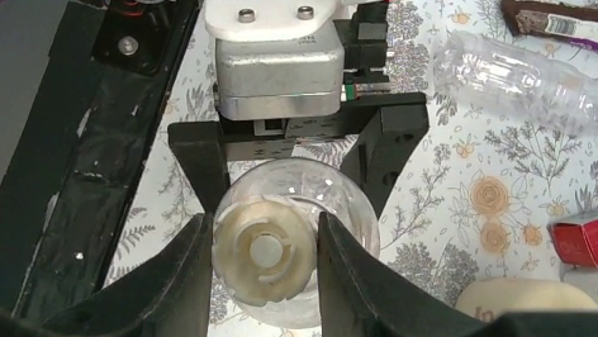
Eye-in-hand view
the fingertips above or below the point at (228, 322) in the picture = above
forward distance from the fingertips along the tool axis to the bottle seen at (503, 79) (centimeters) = 28.6
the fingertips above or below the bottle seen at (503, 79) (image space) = below
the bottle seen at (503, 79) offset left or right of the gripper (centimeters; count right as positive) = +22.3
